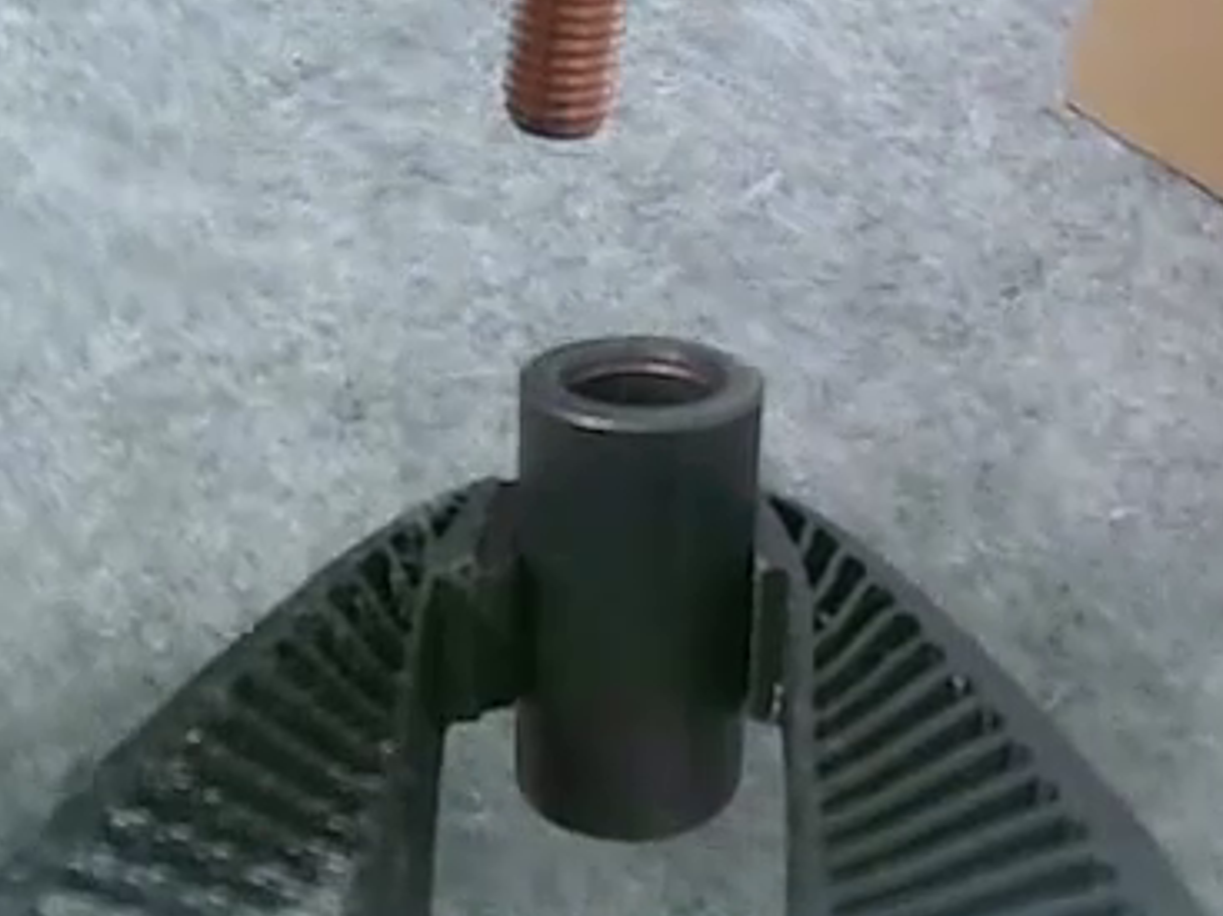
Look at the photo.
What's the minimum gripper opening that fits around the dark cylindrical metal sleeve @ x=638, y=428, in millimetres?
19 mm
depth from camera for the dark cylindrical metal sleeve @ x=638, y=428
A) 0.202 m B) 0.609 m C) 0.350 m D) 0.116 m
D) 0.116 m
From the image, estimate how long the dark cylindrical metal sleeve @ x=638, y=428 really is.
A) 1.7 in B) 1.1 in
A) 1.7 in
